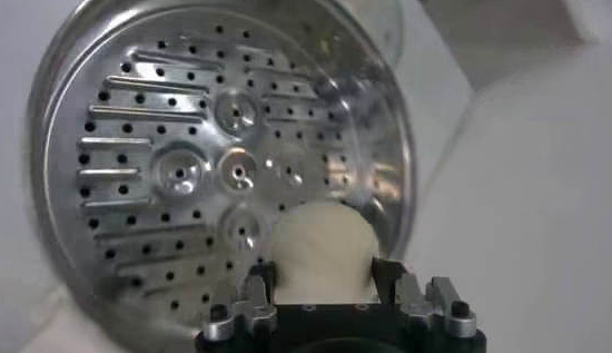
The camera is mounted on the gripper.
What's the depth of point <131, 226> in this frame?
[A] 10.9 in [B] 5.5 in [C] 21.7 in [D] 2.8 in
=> [A]
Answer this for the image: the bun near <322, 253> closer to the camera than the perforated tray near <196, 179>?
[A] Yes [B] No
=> [A]
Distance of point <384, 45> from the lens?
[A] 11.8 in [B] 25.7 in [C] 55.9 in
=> [B]
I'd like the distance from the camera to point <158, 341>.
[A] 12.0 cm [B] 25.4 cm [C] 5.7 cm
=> [B]
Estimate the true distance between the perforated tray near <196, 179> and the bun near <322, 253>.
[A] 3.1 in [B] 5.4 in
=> [B]
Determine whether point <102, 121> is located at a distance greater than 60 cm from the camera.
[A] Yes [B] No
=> [B]
